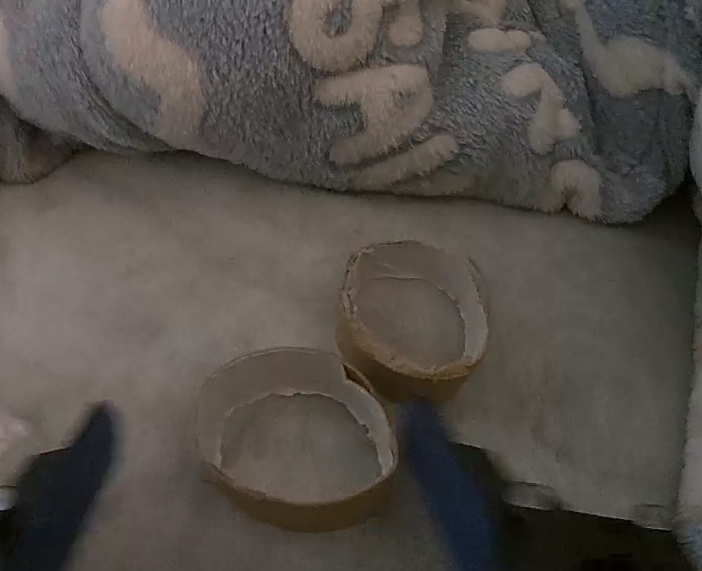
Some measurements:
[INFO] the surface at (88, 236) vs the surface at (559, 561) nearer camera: The surface at (559, 561)
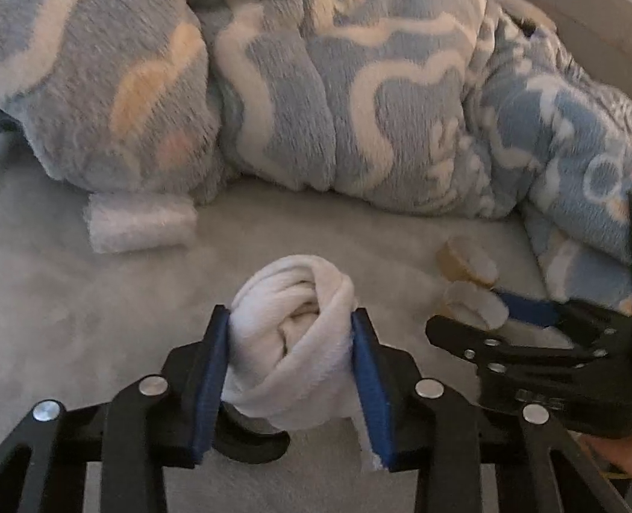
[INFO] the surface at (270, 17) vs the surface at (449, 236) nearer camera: The surface at (270, 17)
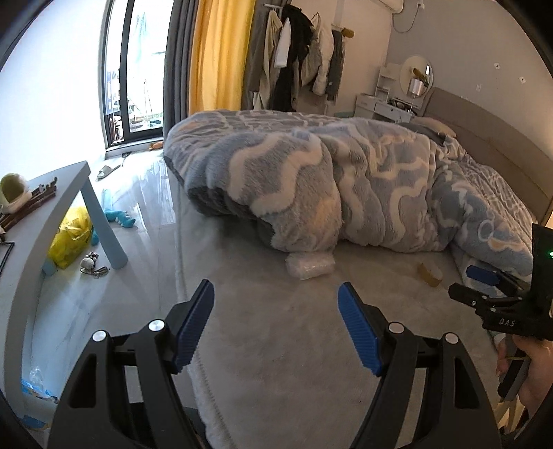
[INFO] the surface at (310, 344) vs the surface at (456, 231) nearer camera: The surface at (310, 344)
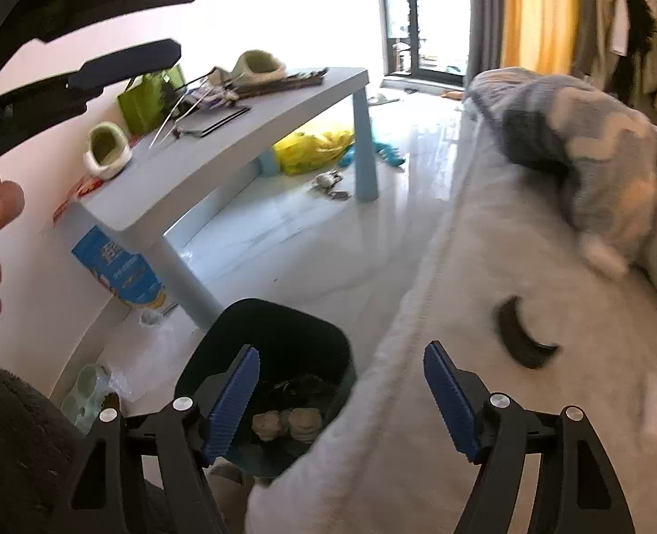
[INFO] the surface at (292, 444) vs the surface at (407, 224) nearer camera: The surface at (292, 444)
